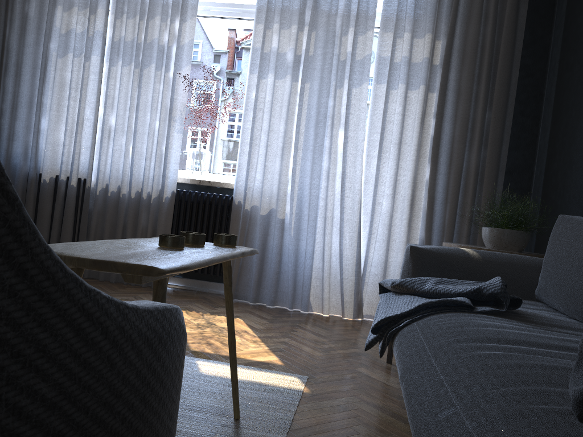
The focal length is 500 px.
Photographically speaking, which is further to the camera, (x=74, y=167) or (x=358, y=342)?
(x=74, y=167)

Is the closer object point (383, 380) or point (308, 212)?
point (383, 380)

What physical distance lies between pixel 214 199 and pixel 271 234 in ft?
1.61

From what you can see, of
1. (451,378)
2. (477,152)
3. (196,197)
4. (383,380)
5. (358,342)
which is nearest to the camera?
(451,378)

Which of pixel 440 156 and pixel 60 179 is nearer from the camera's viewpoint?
pixel 440 156

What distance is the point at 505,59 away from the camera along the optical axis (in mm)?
3307

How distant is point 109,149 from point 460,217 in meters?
2.57

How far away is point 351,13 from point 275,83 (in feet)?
2.33

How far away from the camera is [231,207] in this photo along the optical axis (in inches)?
144

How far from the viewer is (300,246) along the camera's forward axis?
3534mm

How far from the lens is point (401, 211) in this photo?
3421 mm

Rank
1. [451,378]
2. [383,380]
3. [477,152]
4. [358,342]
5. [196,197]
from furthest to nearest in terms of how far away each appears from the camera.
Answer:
1. [196,197]
2. [477,152]
3. [358,342]
4. [383,380]
5. [451,378]

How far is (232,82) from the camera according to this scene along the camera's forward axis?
13.2ft

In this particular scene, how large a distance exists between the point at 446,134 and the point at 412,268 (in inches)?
56.8

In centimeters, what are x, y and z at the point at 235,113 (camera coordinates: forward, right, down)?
(401, -45, -90)

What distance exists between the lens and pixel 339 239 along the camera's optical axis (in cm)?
350

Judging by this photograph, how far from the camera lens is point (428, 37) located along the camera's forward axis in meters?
3.42

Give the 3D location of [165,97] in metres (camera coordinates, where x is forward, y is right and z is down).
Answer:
(3.64, -0.91, -0.93)

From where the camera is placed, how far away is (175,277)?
3.86m

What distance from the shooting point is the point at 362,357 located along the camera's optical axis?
8.19ft

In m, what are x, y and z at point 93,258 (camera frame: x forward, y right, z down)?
(0.89, -0.35, 0.06)

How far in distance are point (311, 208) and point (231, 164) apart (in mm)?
906

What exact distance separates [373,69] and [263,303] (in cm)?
195
